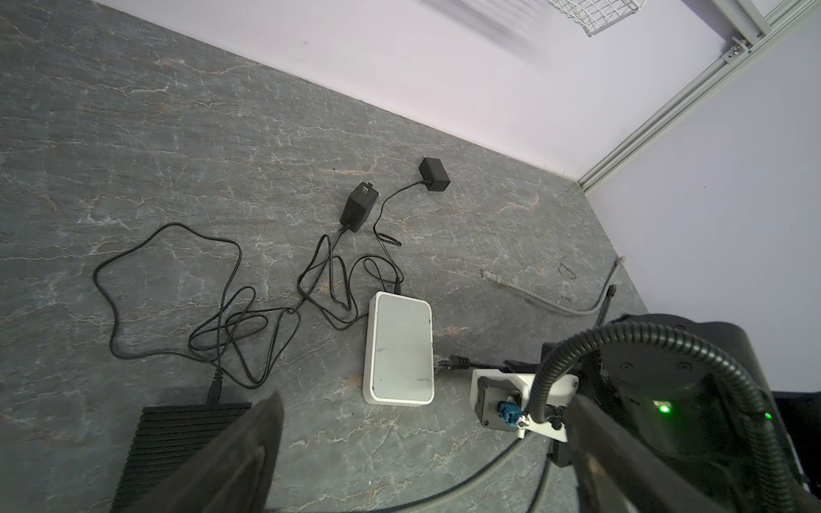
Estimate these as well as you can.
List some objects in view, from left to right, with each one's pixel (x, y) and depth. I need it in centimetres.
1. black cable: [214, 342]; 25.2 cm
2. black power adapter: [360, 203]; 34.5 cm
3. white rectangular box: [399, 369]; 29.0 cm
4. black power adapter: [432, 170]; 47.9 cm

